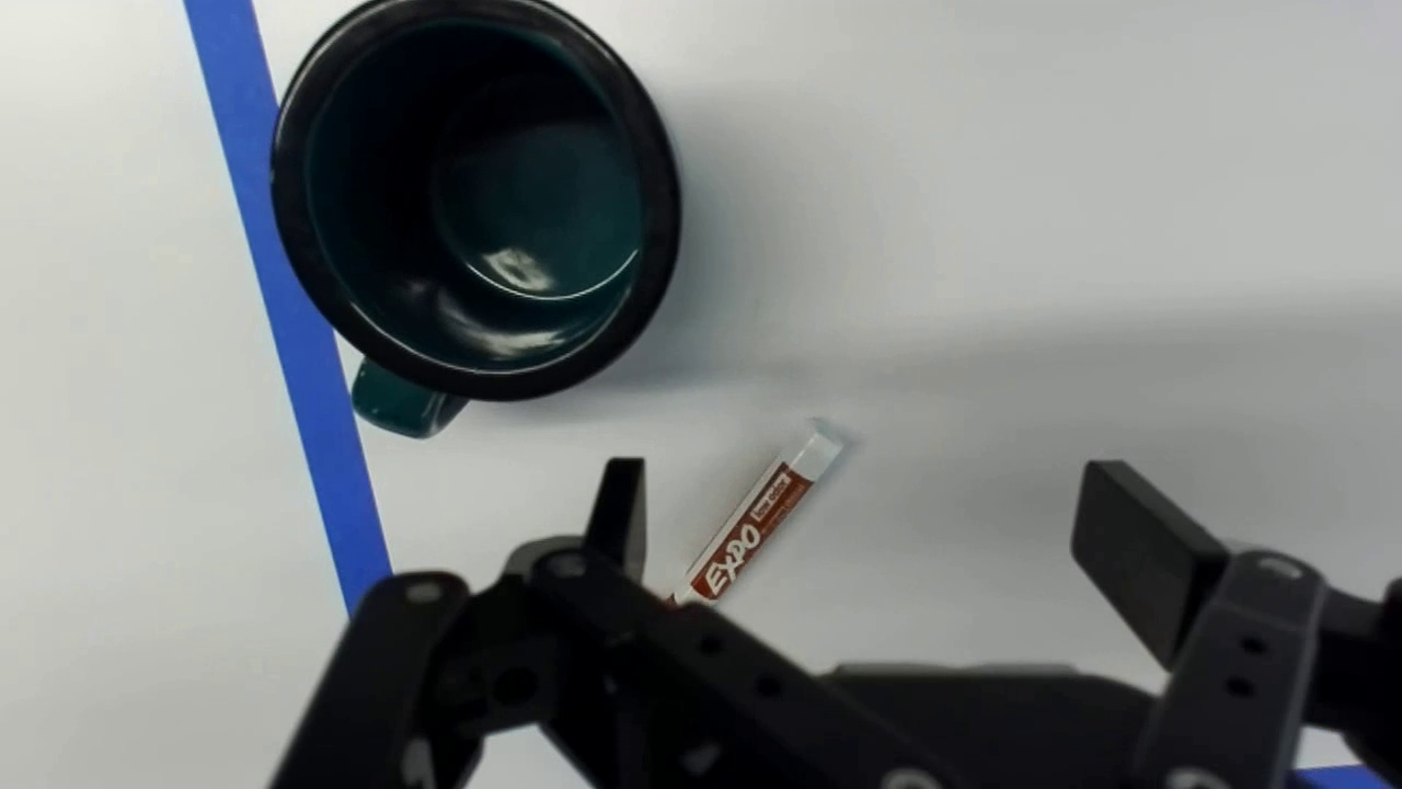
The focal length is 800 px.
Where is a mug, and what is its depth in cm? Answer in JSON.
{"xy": [479, 190], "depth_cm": 27.7}
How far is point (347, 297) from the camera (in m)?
0.21
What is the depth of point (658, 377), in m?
0.30
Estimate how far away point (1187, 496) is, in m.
0.32
